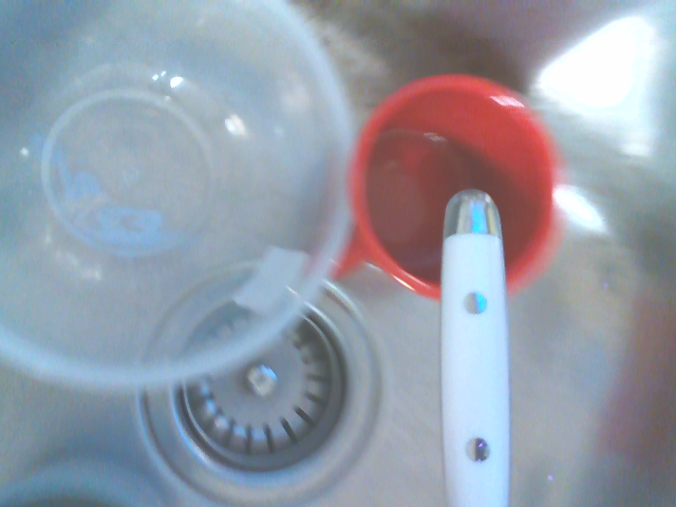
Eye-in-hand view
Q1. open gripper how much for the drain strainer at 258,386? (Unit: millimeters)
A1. 52 mm

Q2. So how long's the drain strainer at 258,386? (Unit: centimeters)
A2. 7.7 cm

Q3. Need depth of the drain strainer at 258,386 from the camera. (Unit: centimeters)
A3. 31.9 cm

